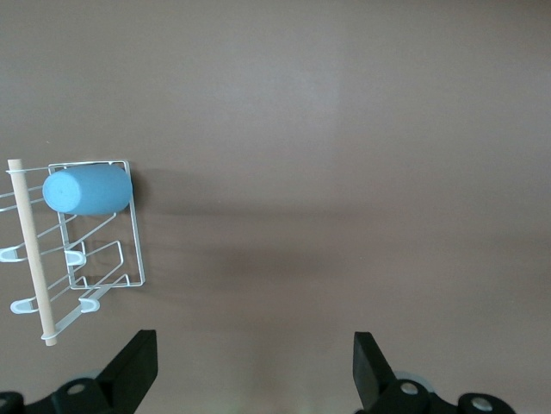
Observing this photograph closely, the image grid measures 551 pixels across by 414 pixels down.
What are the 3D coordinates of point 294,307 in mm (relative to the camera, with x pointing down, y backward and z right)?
(183, -632, 31)

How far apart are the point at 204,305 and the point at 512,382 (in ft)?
2.091

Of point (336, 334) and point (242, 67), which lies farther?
point (336, 334)

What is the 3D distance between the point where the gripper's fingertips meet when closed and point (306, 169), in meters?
0.437

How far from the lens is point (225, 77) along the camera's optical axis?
54.3cm

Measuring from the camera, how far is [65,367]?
65.7cm

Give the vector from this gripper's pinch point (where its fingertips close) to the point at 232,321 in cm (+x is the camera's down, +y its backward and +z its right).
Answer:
(14.9, -47.3, -7.8)

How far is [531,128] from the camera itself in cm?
56.4

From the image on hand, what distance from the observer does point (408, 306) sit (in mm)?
633

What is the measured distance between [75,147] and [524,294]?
2.825ft

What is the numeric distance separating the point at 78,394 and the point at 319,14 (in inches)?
22.61

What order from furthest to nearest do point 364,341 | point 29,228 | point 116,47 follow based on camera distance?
1. point 116,47
2. point 29,228
3. point 364,341

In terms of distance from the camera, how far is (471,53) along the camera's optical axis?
1.764 feet

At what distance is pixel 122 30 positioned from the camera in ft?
1.731

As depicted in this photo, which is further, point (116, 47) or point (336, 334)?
point (336, 334)

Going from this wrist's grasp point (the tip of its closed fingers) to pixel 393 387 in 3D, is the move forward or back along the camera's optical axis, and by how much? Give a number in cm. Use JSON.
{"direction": "back", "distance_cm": 5.9}

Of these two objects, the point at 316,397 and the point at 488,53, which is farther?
the point at 316,397

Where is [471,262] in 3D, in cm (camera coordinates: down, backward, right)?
(9.6, -61.5, 35.8)

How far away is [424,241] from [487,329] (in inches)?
9.06

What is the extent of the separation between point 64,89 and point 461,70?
2.152 ft

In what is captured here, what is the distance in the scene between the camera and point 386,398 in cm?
10.1

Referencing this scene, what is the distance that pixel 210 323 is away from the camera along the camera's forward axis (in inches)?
25.11

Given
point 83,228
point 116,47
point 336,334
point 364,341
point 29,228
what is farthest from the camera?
point 336,334

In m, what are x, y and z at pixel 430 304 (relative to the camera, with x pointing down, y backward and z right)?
(0.177, -0.632, 0.289)

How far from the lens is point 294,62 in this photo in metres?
0.539

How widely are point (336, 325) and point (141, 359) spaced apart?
55.7 centimetres

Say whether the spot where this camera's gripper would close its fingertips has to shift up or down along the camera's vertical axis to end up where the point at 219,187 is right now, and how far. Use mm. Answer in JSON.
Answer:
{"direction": "up", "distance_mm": 102}
